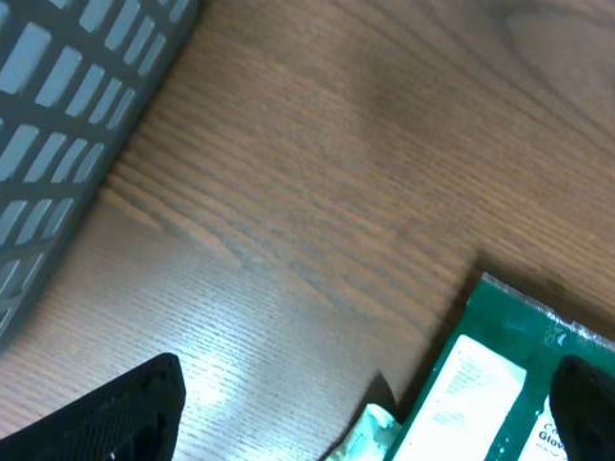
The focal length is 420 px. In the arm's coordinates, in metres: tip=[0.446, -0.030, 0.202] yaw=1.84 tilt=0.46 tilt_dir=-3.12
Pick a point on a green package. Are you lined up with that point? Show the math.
Green package: pixel (479, 418)
Spot straight below the gripper: (327, 274)
Gap right in the image ≈ 0.098 m
Gap up in the image ≈ -0.090 m
Image right, in the arm's axes = (cos(yaw), sin(yaw)) = (cos(1.84), sin(1.84)) = (-0.266, 0.964)
Image up, in the arm's axes = (-sin(yaw), cos(yaw)) = (-0.964, -0.266)
Move = gap right × image right + gap up × image up = 0.098 × (-0.266, 0.964) + (-0.090) × (-0.964, -0.266) = (0.061, 0.118) m
Target = tip + move = (0.446, -0.030) + (0.061, 0.118) = (0.507, 0.088) m
Distance to move = √(0.061² + 0.118²) = 0.133 m
Lined up (within 0.02 m)? 0.133 ≥ 0.02, so no
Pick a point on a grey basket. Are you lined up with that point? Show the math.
Grey basket: pixel (60, 62)
Spot straight below the gripper: (327, 274)
Gap right in the image ≈ -0.113 m
Gap up in the image ≈ 0.101 m
Image right, in the arm's axes = (cos(yaw), sin(yaw)) = (cos(1.84), sin(1.84)) = (-0.266, 0.964)
Image up, in the arm's axes = (-sin(yaw), cos(yaw)) = (-0.964, -0.266)
Move = gap right × image right + gap up × image up = -0.113 × (-0.266, 0.964) + 0.101 × (-0.964, -0.266) = (-0.067, -0.136) m
Target = tip + move = (0.446, -0.030) + (-0.067, -0.136) = (0.379, -0.166) m
Distance to move = √((-0.067)² + (-0.136)²) = 0.152 m
Lined up (within 0.02 m)? 0.152 ≥ 0.02, so no
